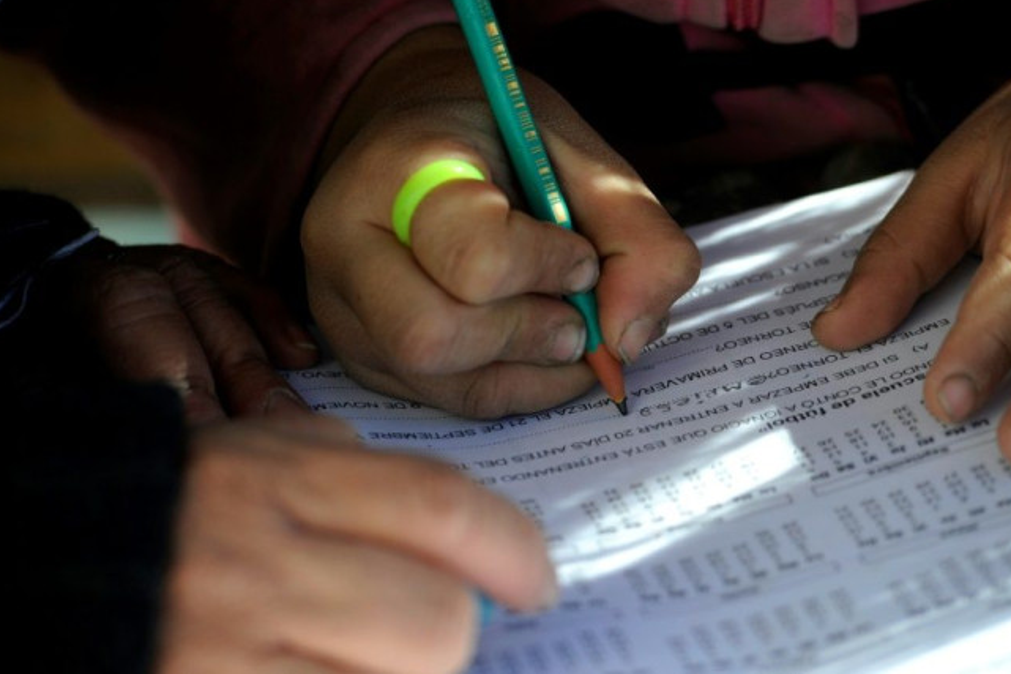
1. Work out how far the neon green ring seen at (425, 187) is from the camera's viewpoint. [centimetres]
42.2 centimetres
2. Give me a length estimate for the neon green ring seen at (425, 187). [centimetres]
1.9 centimetres
